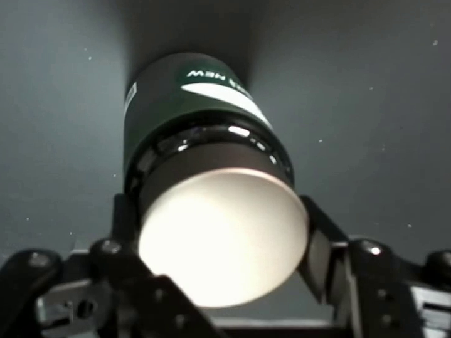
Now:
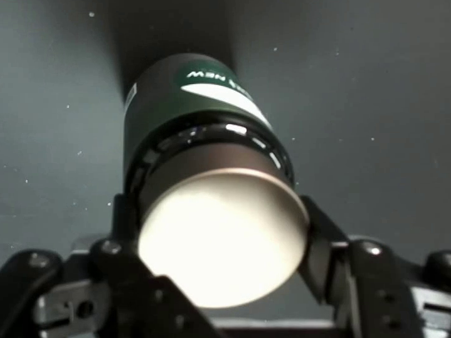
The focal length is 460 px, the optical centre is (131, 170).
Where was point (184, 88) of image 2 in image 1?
moved
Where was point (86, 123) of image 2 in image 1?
hidden
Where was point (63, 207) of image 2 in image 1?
hidden
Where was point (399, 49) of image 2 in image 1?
[447, 147]
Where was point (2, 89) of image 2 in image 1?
[54, 156]
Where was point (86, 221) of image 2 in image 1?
hidden
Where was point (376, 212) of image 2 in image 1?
hidden
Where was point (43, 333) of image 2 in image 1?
on the gripper
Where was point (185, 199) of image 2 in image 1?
moved
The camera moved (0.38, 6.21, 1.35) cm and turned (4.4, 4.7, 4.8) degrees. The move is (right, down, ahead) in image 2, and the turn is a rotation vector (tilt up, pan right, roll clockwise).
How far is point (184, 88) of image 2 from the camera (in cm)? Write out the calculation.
In image 1: it moved, so can't triangulate
Estimated depth ≈ 18.2 cm
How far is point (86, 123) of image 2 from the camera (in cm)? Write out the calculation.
In image 1: hidden, so can't triangulate
Estimated depth ≈ 26.7 cm
